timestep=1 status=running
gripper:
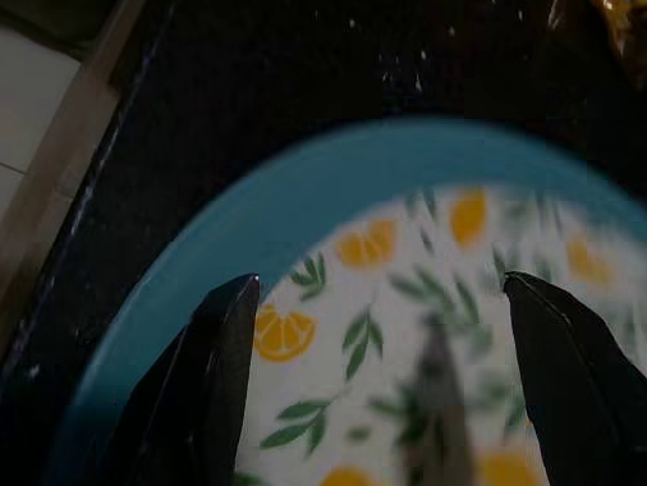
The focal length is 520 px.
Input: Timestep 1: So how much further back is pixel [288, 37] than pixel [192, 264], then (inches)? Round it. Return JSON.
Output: {"answer_in": 2}
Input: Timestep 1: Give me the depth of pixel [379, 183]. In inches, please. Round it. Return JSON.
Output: {"answer_in": 5}
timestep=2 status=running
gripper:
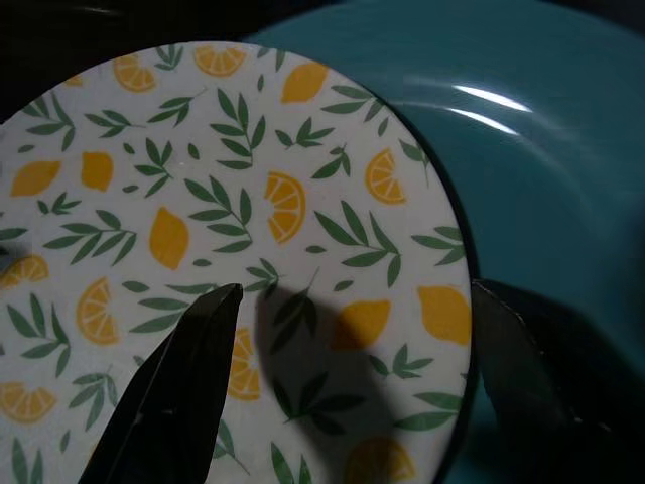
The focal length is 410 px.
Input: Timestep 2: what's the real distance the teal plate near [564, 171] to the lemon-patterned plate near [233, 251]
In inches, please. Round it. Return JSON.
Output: {"answer_in": 4}
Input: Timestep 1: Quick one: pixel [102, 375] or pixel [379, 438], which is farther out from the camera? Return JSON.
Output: {"answer": "pixel [379, 438]"}
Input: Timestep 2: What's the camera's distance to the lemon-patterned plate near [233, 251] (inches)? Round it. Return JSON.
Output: {"answer_in": 5}
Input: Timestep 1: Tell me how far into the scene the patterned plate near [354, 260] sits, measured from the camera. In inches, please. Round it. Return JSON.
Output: {"answer_in": 5}
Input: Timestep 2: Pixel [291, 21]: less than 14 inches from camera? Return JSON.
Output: {"answer": true}
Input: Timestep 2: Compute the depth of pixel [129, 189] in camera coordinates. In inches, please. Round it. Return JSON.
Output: {"answer_in": 6}
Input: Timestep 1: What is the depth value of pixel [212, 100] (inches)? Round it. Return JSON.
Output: {"answer_in": 6}
